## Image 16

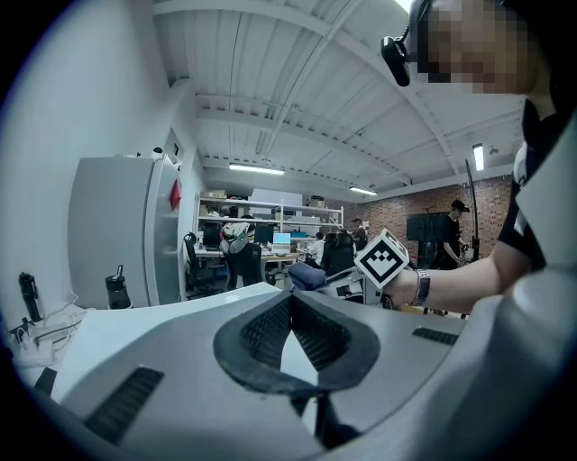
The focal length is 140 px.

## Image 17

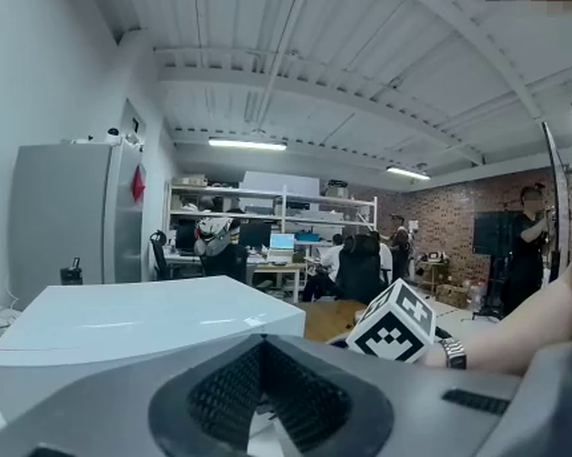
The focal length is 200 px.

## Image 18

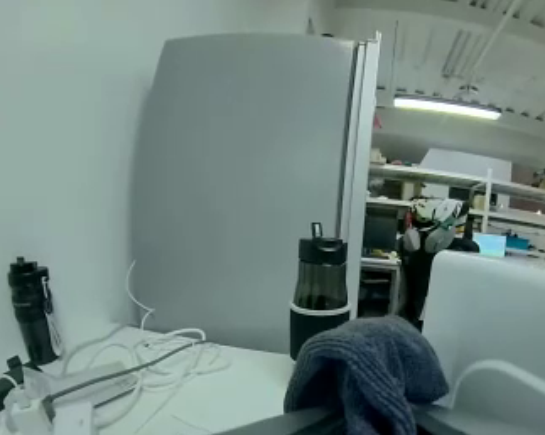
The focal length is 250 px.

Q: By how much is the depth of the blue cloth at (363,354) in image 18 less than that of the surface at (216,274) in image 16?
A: 1.77 m
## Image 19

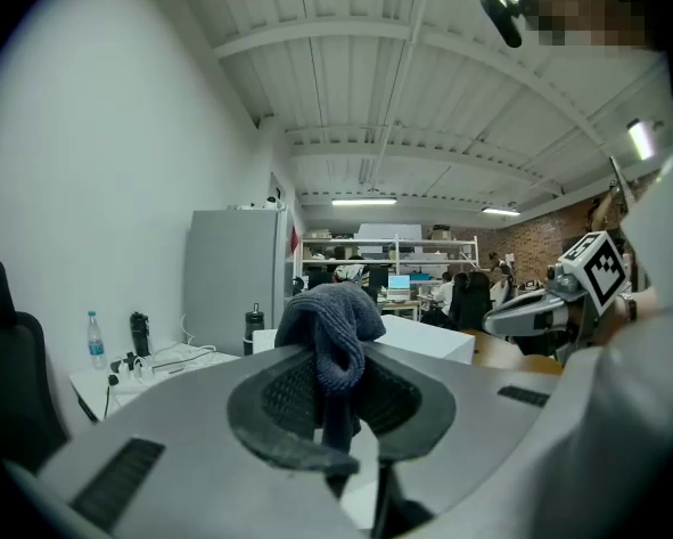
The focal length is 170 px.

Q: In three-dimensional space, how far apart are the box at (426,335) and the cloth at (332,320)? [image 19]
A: Around 0.40 m
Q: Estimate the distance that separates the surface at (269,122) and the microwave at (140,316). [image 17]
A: Around 3.38 m
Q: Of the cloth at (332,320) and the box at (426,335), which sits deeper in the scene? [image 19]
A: The box
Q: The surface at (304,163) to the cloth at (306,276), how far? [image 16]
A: Around 3.47 m
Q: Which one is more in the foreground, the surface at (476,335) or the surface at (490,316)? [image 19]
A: The surface at (490,316)
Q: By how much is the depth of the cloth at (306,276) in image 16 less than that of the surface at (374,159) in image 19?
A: 2.06 m
